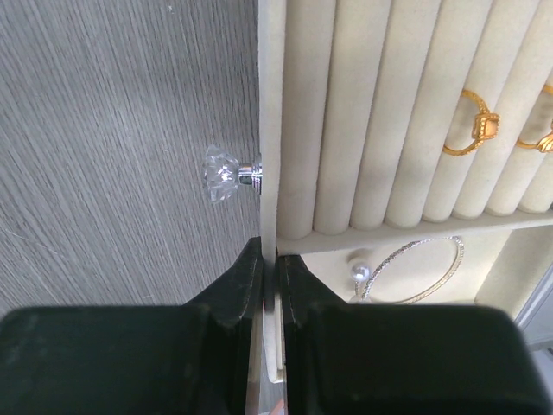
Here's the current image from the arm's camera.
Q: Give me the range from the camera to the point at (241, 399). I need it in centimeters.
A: 7.0 cm
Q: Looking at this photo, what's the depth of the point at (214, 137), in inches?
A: 7.4 in
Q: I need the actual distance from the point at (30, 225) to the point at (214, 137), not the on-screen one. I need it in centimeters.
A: 12.3 cm
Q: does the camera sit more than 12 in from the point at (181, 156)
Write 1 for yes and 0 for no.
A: 0
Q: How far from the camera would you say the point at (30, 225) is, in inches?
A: 7.8 in
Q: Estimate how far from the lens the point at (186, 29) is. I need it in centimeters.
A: 15.4 cm
